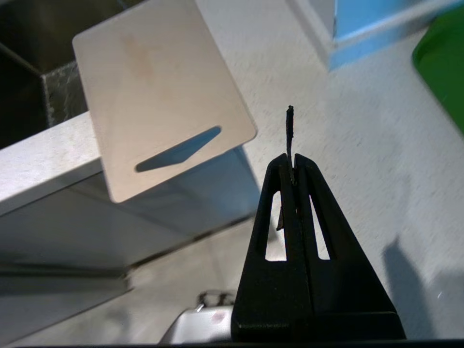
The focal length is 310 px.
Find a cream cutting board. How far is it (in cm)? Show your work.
Location: (164, 99)
Opposite edges: (92, 121), (222, 59)
Apparent size = √((222 − 92)² + (121 − 59)²) = 144 px
Actual size ≈ 26.0 cm
Depth = focal length × actual size / apparent size = 310 × 26.0 / 144 = 56.0 cm
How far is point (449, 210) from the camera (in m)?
0.413
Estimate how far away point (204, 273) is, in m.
1.270
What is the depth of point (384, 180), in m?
0.440
